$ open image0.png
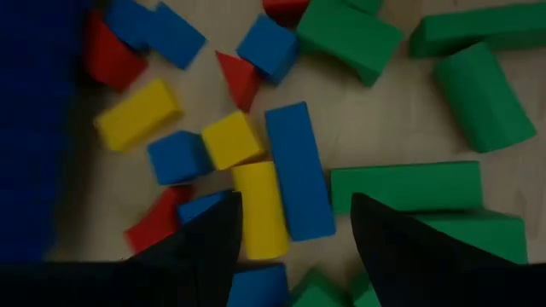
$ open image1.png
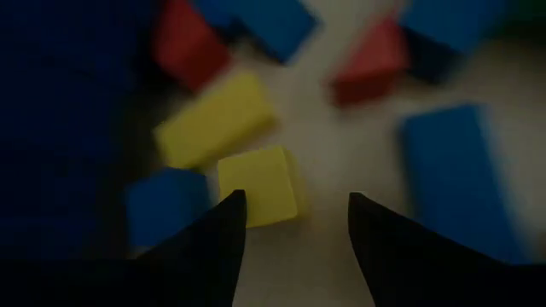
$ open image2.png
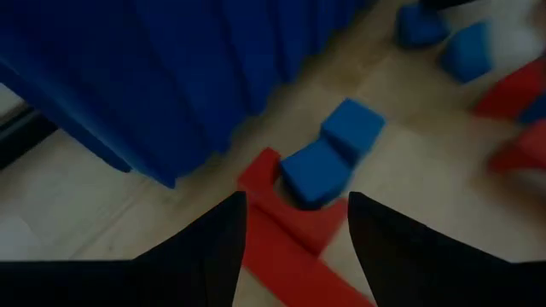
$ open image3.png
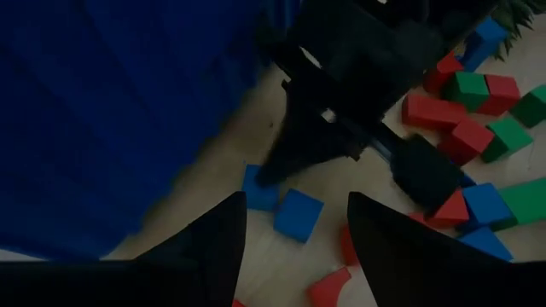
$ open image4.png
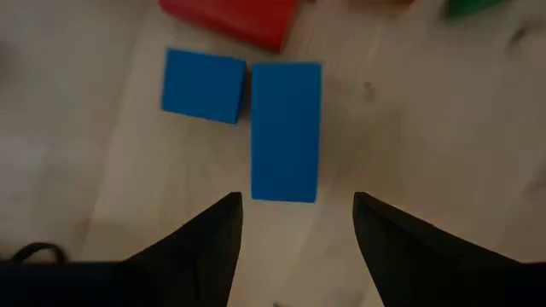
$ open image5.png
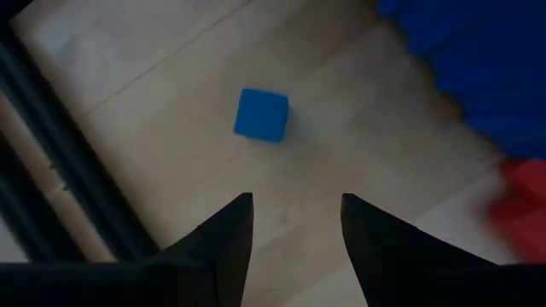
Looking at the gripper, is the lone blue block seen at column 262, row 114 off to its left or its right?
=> left
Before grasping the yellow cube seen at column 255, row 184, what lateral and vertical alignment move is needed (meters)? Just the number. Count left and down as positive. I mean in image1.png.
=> [+0.018, -0.008]
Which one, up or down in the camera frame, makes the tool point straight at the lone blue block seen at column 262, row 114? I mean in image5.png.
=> up
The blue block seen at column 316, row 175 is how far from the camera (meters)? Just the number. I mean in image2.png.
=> 0.149
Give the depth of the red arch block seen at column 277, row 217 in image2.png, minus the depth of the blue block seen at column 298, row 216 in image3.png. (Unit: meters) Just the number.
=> -0.077
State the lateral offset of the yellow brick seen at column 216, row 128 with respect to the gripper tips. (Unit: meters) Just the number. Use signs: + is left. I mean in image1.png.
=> +0.038
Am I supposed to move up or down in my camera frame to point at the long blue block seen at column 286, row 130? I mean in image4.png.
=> up
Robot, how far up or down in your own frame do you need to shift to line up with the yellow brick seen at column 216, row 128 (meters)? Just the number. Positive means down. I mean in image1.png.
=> -0.023
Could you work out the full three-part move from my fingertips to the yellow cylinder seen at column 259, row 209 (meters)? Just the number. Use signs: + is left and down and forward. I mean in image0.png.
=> [+0.020, +0.035, +0.055]
